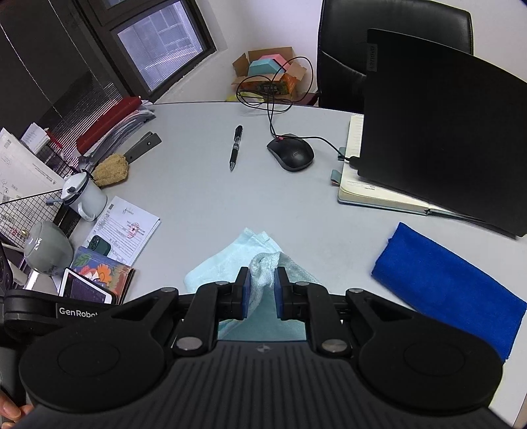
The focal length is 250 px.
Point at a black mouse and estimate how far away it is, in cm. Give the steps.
Pixel: (291, 153)
Edges: (278, 162), (305, 141)
Size in the image = √((305 - 278)² + (162 - 141)²) = 34 px
True size ≈ 6.2 cm
Distance from the camera = focal length · true size / size in the image = 250 · 6.2 / 34 = 45.6 cm
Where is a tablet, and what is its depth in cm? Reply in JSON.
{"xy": [87, 290], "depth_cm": 37.6}
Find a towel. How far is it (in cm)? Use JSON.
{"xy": [224, 267], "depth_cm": 35.7}
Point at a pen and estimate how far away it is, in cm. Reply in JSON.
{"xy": [235, 147], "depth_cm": 50.3}
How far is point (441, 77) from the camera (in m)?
0.17
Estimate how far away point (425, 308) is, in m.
0.23
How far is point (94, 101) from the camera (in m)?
0.90
